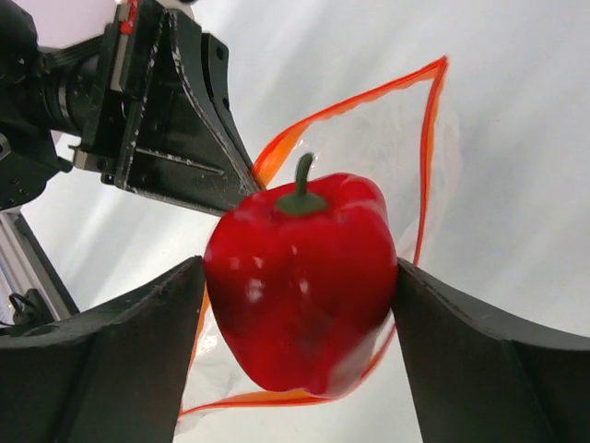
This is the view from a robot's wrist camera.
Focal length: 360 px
Query: From where this photo was taken, how far away is the glossy red toy pepper seen at (299, 277)?
Result: 11.6 centimetres
Query: Which one is more distant from the lens: pixel (47, 20) or pixel (448, 17)?
Result: pixel (47, 20)
Query: Which is closer to where the photo was taken from, pixel (313, 200) or pixel (55, 96)?
Result: pixel (313, 200)
Query: Given pixel (167, 247) and pixel (388, 281), return the one closer to the camera.
Result: pixel (388, 281)
